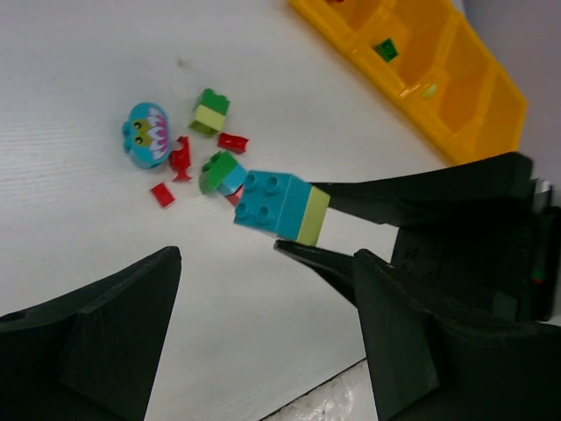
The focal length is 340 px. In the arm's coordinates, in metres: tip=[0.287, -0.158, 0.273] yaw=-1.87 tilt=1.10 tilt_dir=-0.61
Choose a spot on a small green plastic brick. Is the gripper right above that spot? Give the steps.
Small green plastic brick: at (223, 162)
Going straight down, the gripper lands at: (149, 258)
Offset right in the image ≈ 0.066 m
Offset up in the image ≈ 0.105 m
Image right, in the arm's axes = (cos(yaw), sin(yaw)) = (cos(-1.87), sin(-1.87)) = (-0.295, -0.956)
Image up, in the arm's axes = (-sin(yaw), cos(yaw)) = (0.956, -0.295)
Move = offset right × image right + offset up × image up = 0.066 × (-0.295, -0.956) + 0.105 × (0.956, -0.295) = (0.081, -0.094) m
Goal = tip + move = (0.287, -0.158) + (0.081, -0.094) = (0.368, -0.252) m
Length of the move = √(0.081² + (-0.094)²) = 0.124 m
Lined up (within 0.02 m)? 0.124 ≥ 0.02, so no
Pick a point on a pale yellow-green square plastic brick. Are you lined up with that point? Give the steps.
Pale yellow-green square plastic brick: at (318, 201)
Going straight down, the gripper lands at: (149, 258)
Offset right in the image ≈ 0.043 m
Offset up in the image ≈ 0.030 m
Image right, in the arm's axes = (cos(yaw), sin(yaw)) = (cos(-1.87), sin(-1.87)) = (-0.295, -0.956)
Image up, in the arm's axes = (-sin(yaw), cos(yaw)) = (0.956, -0.295)
Move = offset right × image right + offset up × image up = 0.043 × (-0.295, -0.956) + 0.030 × (0.956, -0.295) = (0.016, -0.050) m
Goal = tip + move = (0.287, -0.158) + (0.016, -0.050) = (0.303, -0.208) m
Length of the move = √(0.016² + (-0.050)²) = 0.052 m
Lined up (within 0.02 m)? 0.052 ≥ 0.02, so no
